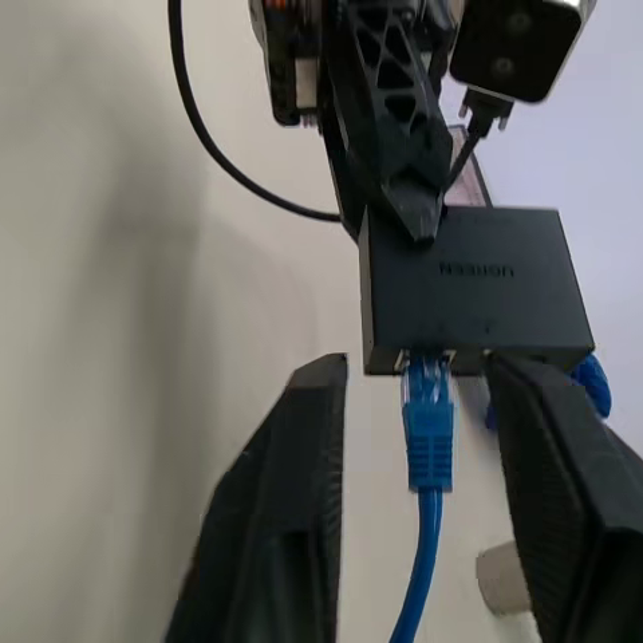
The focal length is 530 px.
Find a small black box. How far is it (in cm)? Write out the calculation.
Location: (494, 287)
Edge pixels: (362, 295), (578, 287)
Apparent size = √((578 − 362)² + (295 − 287)²) = 216 px
Actual size ≈ 5.7 cm
Depth = focal length × actual size ÷ apparent size = 530 × 5.7 ÷ 216 = 14.0 cm
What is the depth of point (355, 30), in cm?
15.4
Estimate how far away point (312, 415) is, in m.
0.07
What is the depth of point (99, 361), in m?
0.20
